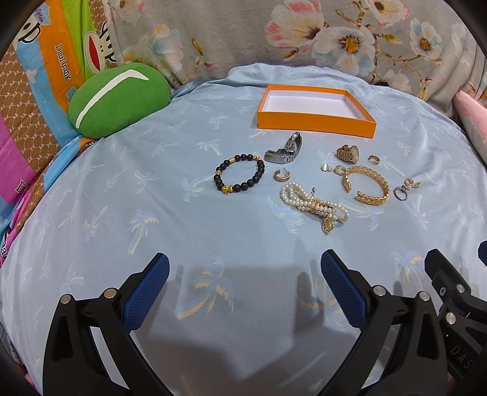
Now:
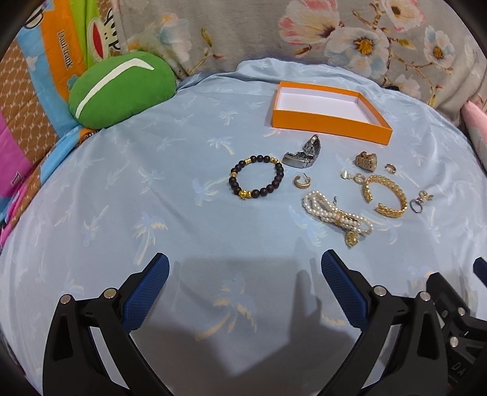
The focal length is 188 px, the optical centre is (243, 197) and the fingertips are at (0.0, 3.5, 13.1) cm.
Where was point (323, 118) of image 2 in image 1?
[308, 116]
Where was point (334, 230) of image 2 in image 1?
[310, 218]
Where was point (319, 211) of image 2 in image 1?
[295, 201]
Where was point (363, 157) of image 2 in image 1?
[344, 149]
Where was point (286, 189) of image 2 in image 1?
[267, 183]
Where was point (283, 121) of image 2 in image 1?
[268, 122]
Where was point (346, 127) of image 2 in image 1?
[330, 123]
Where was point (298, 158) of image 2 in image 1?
[278, 155]
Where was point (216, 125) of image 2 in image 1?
[206, 129]
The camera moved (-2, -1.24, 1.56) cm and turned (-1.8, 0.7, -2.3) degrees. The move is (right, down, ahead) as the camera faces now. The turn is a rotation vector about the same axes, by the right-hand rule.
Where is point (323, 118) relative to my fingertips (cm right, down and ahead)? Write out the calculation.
Match in image 1: (308, 116)
Lens distortion: too large to triangulate
Estimated depth ~ 25.1 cm
Right of the camera ~ 12.3 cm
Down from the camera ~ -12.2 cm
From the fingertips = (right, down, depth) - fingertips = (12.3, -12.2, 25.1) - (0.0, 3.5, 13.1) = (12.3, -15.7, 12.0) cm
Would the fingertips close on that exact spot? no
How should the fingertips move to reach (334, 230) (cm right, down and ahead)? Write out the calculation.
Match in image 1: (310, 218)
Lens distortion: too large to triangulate
Estimated depth ~ 14.9 cm
Right of the camera ~ 7.9 cm
Down from the camera ~ 2.9 cm
From the fingertips = (right, down, depth) - fingertips = (7.9, 2.9, 14.9) - (0.0, 3.5, 13.1) = (7.9, -0.6, 1.8) cm
Would the fingertips close on that exact spot? no
